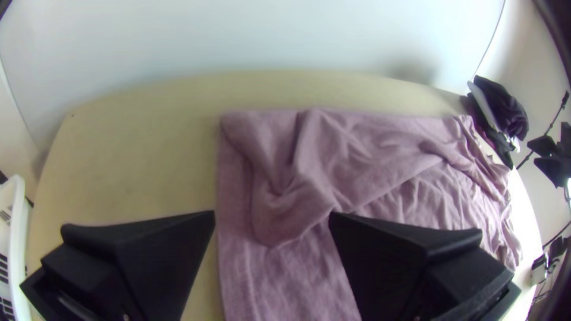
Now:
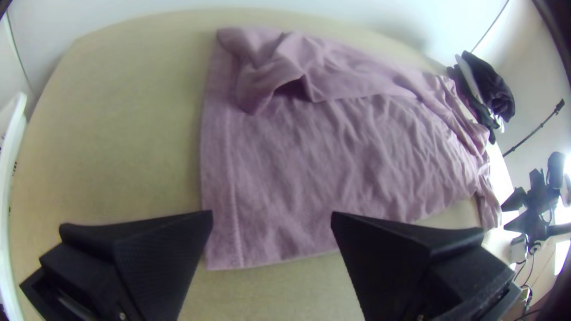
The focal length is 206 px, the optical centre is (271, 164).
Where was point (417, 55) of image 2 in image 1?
[430, 92]
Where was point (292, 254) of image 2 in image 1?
out of view
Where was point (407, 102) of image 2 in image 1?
[434, 173]
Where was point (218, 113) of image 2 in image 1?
[236, 252]
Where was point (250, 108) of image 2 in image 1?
[271, 243]
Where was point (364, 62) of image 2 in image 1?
[390, 135]
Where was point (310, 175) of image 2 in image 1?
[339, 306]
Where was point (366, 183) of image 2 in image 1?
hidden
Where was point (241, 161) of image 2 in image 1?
[268, 306]
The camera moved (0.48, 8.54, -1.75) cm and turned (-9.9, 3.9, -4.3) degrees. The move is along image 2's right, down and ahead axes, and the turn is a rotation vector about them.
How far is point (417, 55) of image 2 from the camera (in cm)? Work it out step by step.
Same point in image 1: (430, 92)
Lens distortion: too large to triangulate
Depth ≈ 41.4 cm
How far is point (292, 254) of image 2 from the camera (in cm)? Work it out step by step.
Same point in image 1: out of view, so can't triangulate
Depth ≈ 13.7 cm
